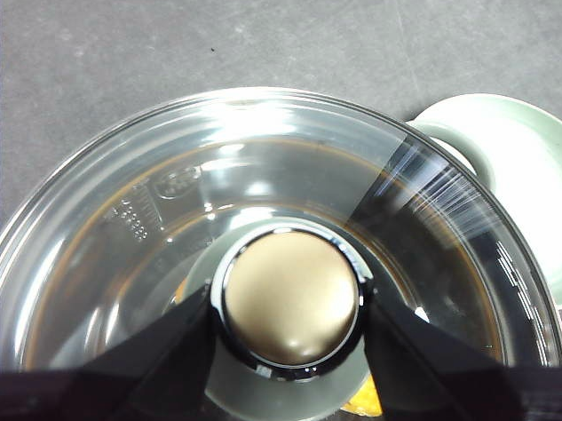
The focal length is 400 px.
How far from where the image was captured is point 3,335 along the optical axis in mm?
169

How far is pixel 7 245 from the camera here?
0.177 metres

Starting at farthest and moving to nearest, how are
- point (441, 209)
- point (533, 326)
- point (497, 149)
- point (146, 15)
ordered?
point (146, 15), point (497, 149), point (441, 209), point (533, 326)

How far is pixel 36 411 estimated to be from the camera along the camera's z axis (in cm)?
6.1

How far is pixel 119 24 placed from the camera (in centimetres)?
41.9

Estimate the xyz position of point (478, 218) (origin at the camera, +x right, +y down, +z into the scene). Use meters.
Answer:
(0.097, 0.004, 0.196)

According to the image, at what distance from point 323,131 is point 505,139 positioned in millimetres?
267

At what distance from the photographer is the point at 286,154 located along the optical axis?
0.726 ft

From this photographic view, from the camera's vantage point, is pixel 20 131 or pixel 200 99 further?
pixel 20 131

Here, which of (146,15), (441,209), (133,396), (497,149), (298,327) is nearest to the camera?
(133,396)

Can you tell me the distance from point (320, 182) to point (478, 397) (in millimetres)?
157

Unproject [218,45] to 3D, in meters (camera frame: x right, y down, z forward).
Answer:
(-0.064, -0.171, 0.420)

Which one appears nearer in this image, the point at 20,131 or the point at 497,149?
the point at 20,131

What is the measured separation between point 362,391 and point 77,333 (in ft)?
0.473

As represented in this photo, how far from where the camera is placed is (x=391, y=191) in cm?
21.5

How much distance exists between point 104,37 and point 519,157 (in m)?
0.426

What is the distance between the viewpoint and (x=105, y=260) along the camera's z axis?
208mm

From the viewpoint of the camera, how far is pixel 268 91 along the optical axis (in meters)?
0.214

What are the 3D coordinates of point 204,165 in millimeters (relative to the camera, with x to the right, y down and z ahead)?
(-41, -24, 218)

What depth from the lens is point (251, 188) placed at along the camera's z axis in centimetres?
22.8

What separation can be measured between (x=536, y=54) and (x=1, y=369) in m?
0.558

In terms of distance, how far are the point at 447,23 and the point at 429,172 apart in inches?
13.73
